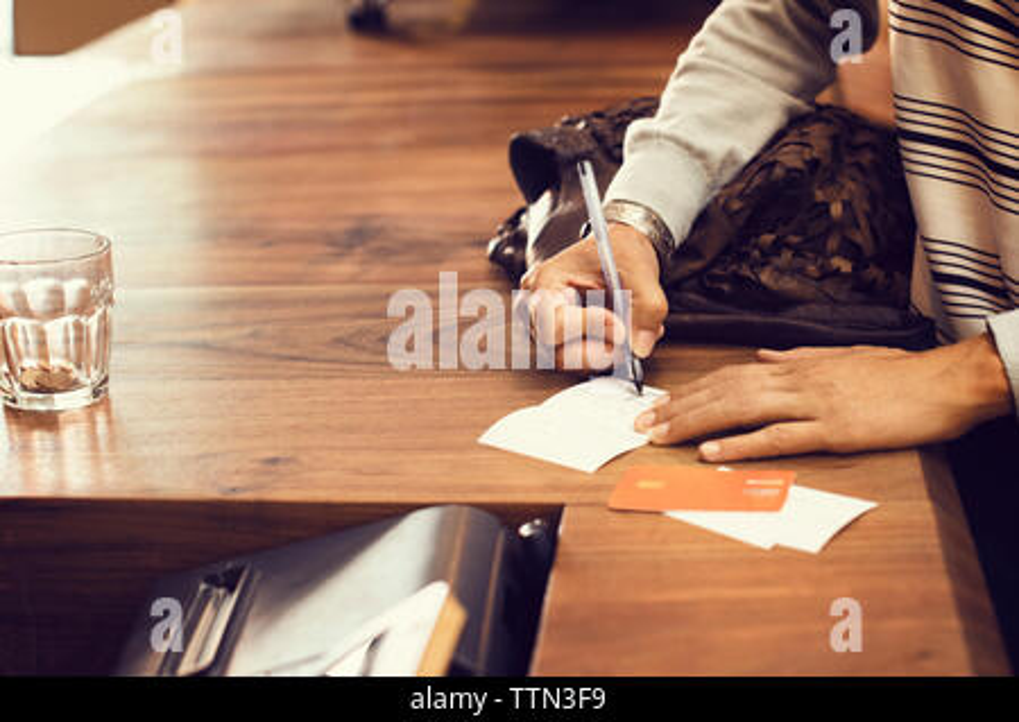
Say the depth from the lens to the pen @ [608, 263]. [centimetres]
132.1 cm
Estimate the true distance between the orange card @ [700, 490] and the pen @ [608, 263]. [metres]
0.204 m
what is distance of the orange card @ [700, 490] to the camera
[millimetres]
1180 mm
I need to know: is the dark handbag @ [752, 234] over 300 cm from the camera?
No
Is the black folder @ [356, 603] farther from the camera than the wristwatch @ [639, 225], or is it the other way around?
The wristwatch
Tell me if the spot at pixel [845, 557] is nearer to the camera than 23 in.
No
